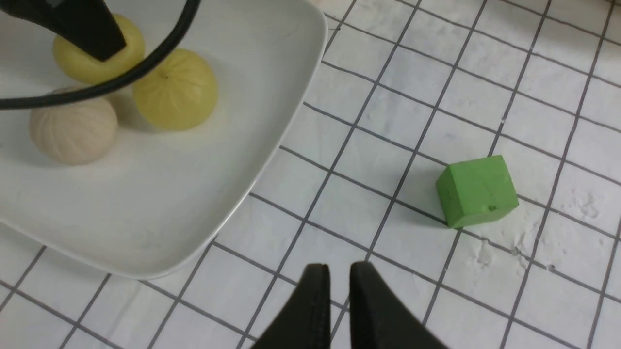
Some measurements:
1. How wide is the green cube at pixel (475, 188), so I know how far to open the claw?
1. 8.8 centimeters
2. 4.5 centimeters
2
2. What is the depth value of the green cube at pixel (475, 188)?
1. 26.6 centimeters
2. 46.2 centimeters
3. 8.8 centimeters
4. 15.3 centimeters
1
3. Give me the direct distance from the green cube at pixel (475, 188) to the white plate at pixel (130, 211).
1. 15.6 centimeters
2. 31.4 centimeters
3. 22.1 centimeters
3
